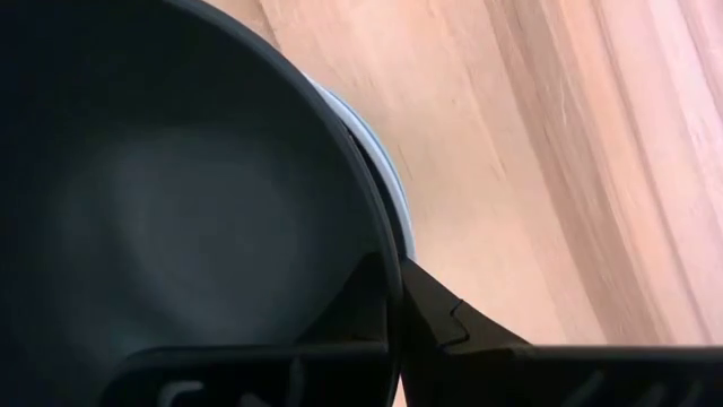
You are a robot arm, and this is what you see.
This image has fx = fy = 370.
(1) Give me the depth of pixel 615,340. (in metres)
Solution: Approx. 0.214 metres
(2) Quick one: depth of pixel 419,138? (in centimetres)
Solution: Approx. 21.2 centimetres
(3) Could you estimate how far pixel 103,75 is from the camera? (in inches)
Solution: Approx. 4.5 inches
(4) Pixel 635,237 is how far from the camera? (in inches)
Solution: Approx. 8.0 inches
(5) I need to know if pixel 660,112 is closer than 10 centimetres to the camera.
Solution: No
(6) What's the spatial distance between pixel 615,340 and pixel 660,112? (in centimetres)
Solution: Approx. 13.1 centimetres
